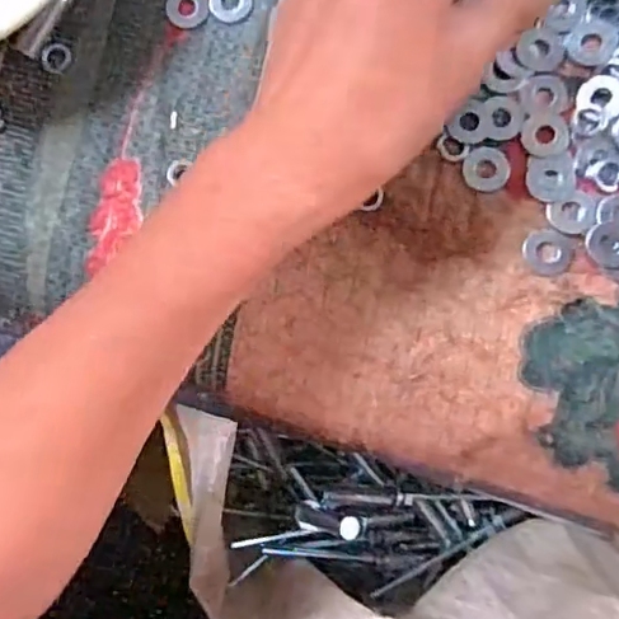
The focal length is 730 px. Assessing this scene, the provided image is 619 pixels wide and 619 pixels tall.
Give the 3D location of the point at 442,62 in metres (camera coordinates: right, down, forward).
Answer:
(0.042, -0.080, 0.240)

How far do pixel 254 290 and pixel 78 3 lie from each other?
14.7cm

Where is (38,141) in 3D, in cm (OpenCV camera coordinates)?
(-11.8, -7.4, 30.1)

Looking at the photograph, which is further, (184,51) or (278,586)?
(278,586)

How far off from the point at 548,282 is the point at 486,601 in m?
0.228

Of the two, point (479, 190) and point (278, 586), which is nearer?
point (479, 190)

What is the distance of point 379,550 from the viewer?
1.630 feet

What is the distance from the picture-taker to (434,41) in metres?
0.235

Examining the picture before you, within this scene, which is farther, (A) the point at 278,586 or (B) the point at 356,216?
(A) the point at 278,586

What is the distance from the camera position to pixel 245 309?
302mm

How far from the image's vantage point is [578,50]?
309 mm

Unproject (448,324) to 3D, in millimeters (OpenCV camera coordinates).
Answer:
(53, 5, 303)

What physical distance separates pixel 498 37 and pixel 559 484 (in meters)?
0.185

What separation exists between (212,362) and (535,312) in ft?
0.434

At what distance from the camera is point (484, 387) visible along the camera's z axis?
30.4cm

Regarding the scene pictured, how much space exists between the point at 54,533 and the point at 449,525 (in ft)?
1.062

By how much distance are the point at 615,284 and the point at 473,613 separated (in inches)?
9.05

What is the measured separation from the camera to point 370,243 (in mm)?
306

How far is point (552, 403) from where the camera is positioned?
0.303m

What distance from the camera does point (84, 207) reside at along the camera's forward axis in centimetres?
29.9

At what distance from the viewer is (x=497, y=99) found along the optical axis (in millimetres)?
311
